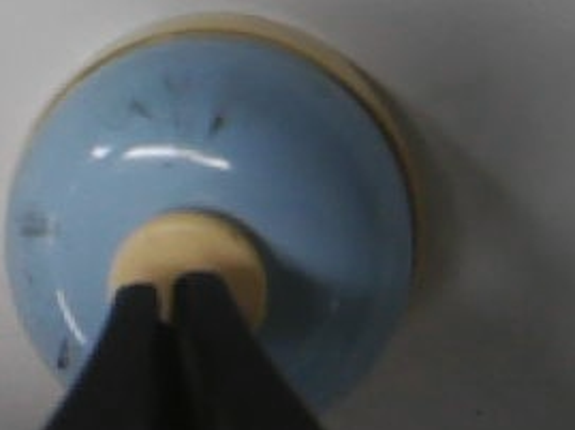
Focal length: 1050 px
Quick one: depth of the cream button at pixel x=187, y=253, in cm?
13 cm
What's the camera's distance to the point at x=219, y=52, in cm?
14 cm
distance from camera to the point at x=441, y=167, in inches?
7 in
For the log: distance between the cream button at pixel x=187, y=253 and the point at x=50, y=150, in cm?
3 cm
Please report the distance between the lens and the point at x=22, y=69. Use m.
0.17 m
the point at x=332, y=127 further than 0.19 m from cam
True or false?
False
